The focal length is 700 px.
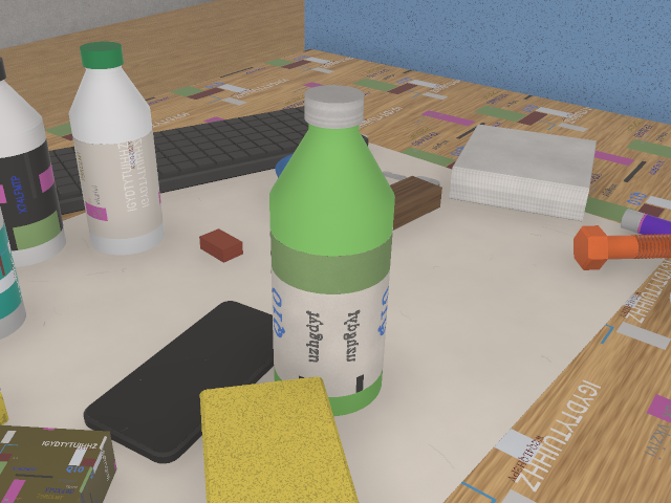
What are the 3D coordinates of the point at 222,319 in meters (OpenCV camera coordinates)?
(-0.078, 0.047, 0.486)

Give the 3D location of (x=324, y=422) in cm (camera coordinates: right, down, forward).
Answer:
(-0.6, 8.8, 36.1)

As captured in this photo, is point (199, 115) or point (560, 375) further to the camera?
point (199, 115)

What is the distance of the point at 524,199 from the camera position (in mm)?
652

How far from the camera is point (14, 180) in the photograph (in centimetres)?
52.1

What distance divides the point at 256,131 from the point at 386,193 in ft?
1.438

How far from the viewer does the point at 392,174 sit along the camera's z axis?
2.360ft

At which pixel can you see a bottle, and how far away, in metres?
(331, 255), 0.361 metres

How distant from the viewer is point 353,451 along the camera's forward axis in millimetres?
393

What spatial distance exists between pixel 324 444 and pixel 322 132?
0.511ft

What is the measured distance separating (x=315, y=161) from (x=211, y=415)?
0.465ft

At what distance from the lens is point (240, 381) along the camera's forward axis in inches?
16.90

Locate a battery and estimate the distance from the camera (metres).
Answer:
[651, 224], 0.610 metres

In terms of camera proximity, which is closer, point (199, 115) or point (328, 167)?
point (328, 167)

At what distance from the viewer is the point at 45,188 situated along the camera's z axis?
1.789 feet

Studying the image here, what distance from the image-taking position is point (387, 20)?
1.062 m

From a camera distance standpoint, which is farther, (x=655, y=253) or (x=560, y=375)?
(x=655, y=253)

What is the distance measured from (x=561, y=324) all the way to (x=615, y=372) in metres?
0.056

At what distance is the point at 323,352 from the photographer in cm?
39.3
